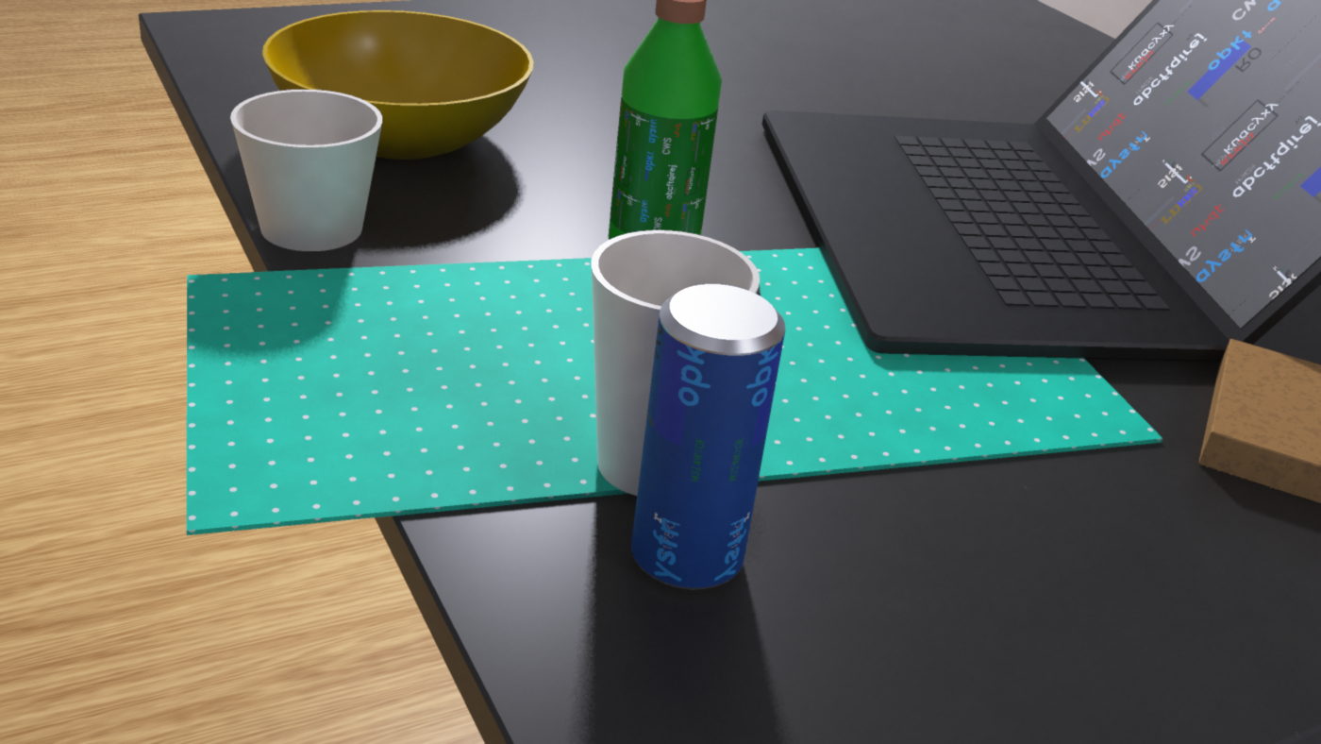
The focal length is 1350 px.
Am I right that the bowl located at 407,74 is closer to the camera than the bottle located at 666,126, or not?
(a) No (b) Yes
a
Tell me how far into the scene the laptop located at 1087,199 sits, measured from the camera.
(a) 99.8 centimeters (b) 33.7 centimeters (c) 58.0 centimeters (d) 171.7 centimeters
a
Determine whether the surface at 1001,535 is positioned farther from the camera than the surface at 1201,197.
(a) No (b) Yes
a
